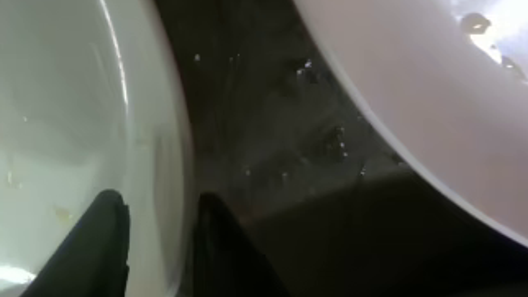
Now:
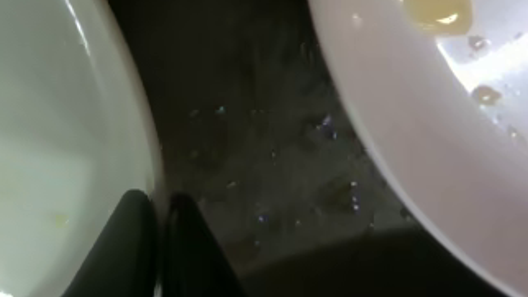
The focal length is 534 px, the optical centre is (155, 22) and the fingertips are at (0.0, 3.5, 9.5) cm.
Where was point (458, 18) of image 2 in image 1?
out of view
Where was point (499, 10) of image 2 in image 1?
out of view
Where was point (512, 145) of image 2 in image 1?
[507, 77]
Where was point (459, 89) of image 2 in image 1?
[447, 18]
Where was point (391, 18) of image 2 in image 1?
out of view
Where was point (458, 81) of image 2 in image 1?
[445, 9]
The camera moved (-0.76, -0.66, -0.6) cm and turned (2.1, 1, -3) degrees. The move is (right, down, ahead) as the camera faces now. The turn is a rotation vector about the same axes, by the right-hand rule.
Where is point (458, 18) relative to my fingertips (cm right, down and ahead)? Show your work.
Same point in image 1: out of view, so can't triangulate
Depth by eye: about 8.1 cm
Right of the camera = (x - centre x) * depth / focal length = (458 - 155) * 8.1 / 534 = 4.6 cm
Down from the camera = (y - centre y) * depth / focal length = (18 - 22) * 8.1 / 534 = -0.1 cm
From the fingertips = (right, down, depth) - fingertips = (4.6, -0.1, 8.1) - (0.0, 3.5, 9.5) = (4.6, -3.6, -1.4) cm
Between the fingers? no
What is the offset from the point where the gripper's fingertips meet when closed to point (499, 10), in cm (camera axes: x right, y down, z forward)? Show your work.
Same point in image 1: out of view, so can't triangulate
Depth by eye: about 8.1 cm
Right of the camera = (x - centre x) * depth / focal length = (499 - 155) * 8.1 / 534 = 5.2 cm
Down from the camera = (y - centre y) * depth / focal length = (10 - 22) * 8.1 / 534 = -0.2 cm
From the fingertips = (right, down, depth) - fingertips = (5.2, -0.2, 8.1) - (0.0, 3.5, 9.5) = (5.2, -3.7, -1.4) cm
Between the fingers? no
